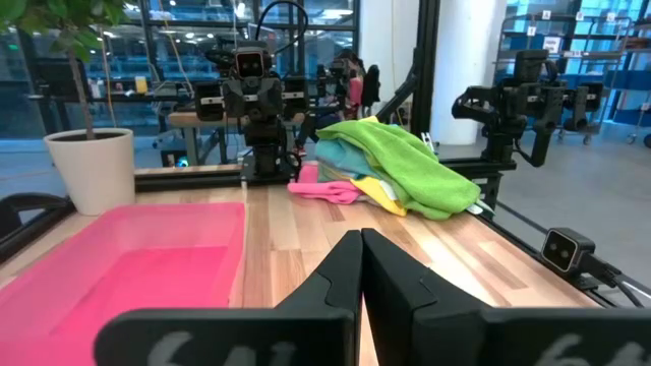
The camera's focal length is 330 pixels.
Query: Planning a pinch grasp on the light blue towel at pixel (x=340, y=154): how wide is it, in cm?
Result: I'd say 5.7 cm.
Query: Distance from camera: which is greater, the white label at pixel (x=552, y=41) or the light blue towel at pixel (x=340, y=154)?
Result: The white label is deeper.
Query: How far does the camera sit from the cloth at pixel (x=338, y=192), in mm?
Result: The cloth at pixel (x=338, y=192) sits about 650 mm away.
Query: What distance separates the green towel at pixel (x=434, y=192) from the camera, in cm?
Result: Maybe 56.7 cm.
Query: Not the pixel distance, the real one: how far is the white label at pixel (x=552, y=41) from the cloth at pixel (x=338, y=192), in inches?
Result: approx 213.7 in
